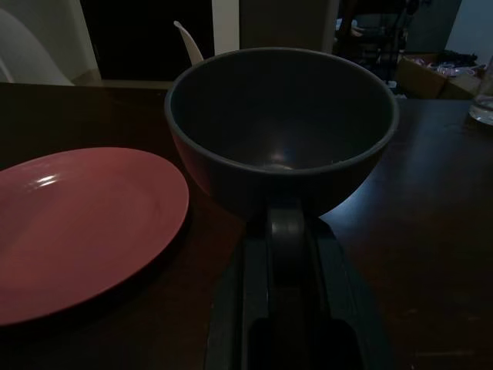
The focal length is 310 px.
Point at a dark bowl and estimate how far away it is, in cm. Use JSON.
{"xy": [267, 122], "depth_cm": 17.8}
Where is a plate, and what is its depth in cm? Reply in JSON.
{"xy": [88, 215], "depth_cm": 24.8}
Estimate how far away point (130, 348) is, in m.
0.162
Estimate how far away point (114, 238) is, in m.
0.224
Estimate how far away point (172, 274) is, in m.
0.201
